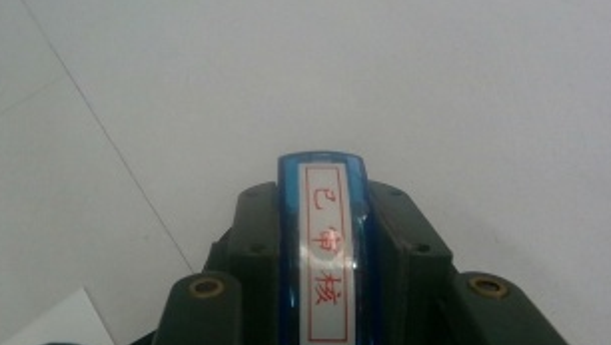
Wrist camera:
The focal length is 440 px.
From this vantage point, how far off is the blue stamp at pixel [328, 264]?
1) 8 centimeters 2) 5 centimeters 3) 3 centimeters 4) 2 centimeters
1) 8 centimeters
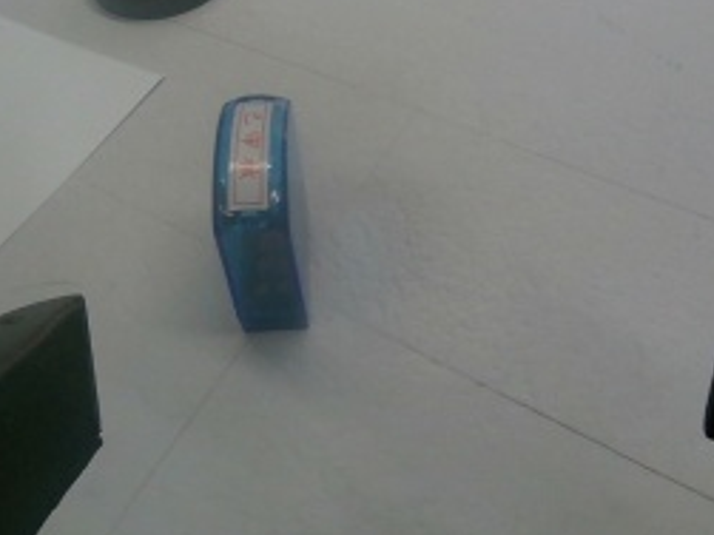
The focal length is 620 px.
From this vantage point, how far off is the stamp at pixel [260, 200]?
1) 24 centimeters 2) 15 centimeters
2) 15 centimeters
